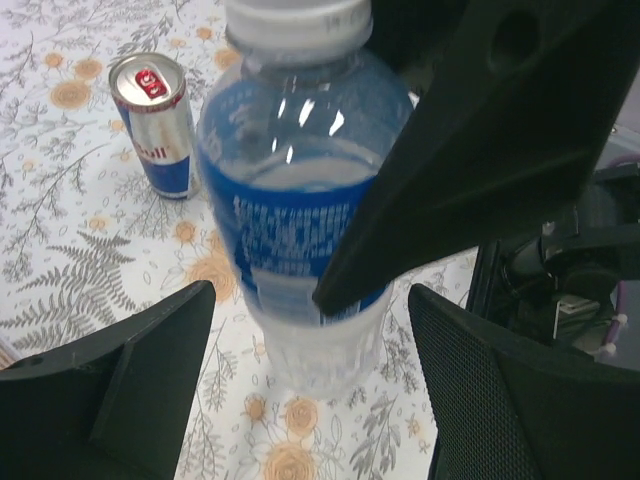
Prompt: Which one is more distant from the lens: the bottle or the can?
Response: The can

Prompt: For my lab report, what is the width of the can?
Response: 0.048 m

